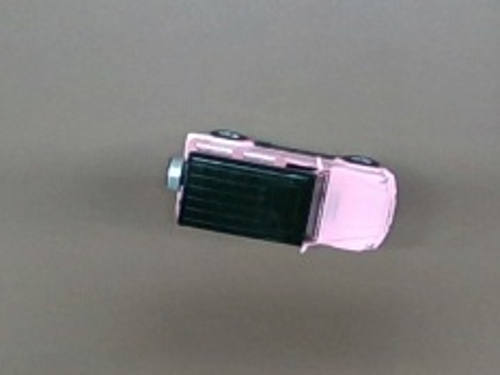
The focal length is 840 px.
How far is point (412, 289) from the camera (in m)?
0.526
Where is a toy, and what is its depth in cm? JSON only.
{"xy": [251, 188], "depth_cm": 45.7}
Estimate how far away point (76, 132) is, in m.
0.506
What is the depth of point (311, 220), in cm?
46.8
